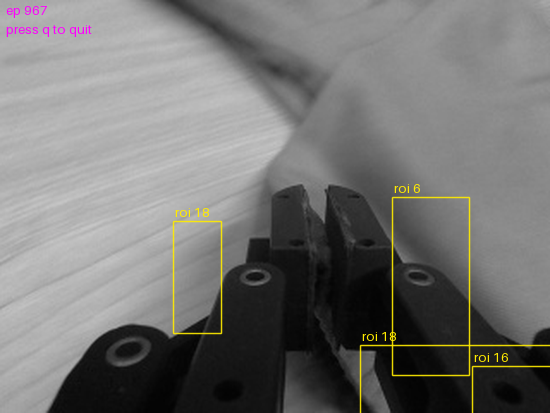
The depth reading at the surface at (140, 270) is 119 mm.
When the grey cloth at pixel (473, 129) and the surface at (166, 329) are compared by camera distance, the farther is the grey cloth at pixel (473, 129).
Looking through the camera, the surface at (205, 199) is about 135 mm away.
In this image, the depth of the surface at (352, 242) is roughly 79 mm.
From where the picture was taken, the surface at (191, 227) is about 129 mm away.
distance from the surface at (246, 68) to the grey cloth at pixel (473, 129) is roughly 107 mm
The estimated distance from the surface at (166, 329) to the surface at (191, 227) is 34 mm.
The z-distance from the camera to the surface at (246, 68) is 172 mm.
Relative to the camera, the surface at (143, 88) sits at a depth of 157 mm.
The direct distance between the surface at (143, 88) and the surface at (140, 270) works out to 81 mm.
